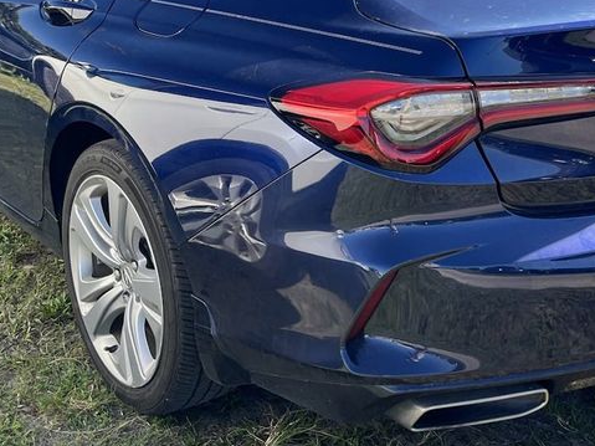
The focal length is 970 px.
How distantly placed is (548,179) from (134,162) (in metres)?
1.04

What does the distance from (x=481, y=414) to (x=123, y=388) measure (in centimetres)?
112

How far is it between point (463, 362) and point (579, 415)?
0.91 meters

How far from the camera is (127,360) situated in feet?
8.82

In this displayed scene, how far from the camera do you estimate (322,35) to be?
6.67ft

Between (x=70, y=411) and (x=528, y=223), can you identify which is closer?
(x=528, y=223)

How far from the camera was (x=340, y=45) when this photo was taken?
199cm

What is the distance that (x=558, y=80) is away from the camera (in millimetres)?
1896

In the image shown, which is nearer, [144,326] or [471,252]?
[471,252]

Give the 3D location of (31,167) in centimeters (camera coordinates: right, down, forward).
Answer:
(-82, -17, 303)

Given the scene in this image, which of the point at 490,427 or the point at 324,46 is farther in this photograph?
the point at 490,427

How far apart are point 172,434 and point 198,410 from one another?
98 millimetres

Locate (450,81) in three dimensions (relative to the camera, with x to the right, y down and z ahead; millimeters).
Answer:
(294, -273, 1854)

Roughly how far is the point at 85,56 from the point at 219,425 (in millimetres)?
1066

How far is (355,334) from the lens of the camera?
6.47ft

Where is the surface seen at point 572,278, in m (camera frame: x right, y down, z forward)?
(0.55, 0.11, 1.93)

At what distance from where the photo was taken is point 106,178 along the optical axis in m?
2.60

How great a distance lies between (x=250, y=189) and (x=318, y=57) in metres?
0.32

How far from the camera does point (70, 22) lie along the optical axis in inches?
109

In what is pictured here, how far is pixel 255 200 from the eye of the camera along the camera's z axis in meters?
2.07

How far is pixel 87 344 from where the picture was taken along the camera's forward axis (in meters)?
2.89
